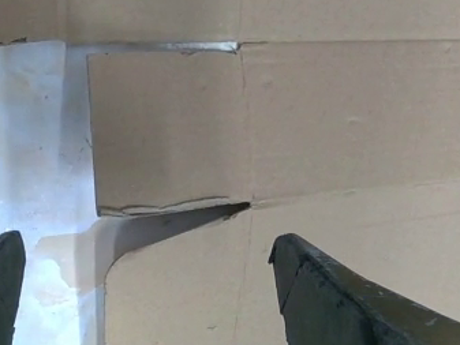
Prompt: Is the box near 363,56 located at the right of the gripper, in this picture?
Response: yes

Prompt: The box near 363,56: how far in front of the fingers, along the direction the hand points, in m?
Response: 0.089 m

